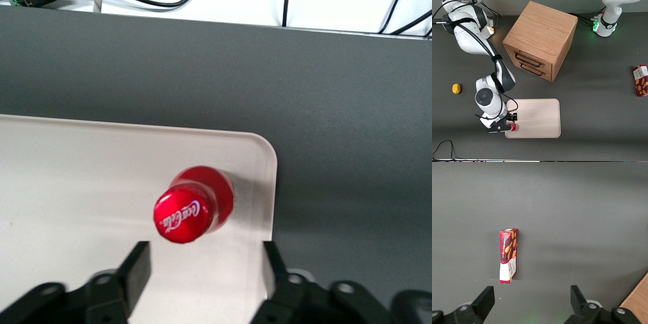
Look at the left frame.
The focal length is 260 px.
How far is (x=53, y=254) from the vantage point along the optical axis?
11.93 inches

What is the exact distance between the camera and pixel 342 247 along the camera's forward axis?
0.297 m

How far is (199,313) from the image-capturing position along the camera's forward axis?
294 millimetres

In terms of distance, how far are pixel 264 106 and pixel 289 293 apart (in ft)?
0.801

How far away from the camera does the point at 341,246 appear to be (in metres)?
0.297

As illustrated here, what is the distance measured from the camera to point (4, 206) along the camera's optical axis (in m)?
0.308

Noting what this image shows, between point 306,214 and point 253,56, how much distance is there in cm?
19.6

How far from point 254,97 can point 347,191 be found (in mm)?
154

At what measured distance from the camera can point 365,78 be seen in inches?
12.05

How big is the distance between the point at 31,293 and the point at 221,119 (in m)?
0.244

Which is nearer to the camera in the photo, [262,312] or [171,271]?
[262,312]

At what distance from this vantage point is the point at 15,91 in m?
0.314

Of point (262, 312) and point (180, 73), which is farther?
point (180, 73)

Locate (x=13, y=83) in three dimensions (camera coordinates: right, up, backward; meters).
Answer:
(-0.251, 0.096, -0.314)

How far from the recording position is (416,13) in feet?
1.024

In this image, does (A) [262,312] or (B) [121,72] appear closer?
(A) [262,312]

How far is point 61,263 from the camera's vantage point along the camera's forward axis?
0.302 meters

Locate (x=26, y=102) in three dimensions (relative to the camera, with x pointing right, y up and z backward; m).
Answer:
(-0.234, 0.072, -0.313)

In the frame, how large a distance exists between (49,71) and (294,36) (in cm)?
30.0

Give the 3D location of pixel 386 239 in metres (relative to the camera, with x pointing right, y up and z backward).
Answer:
(0.192, -0.089, -0.296)

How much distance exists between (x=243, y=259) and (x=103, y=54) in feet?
0.968
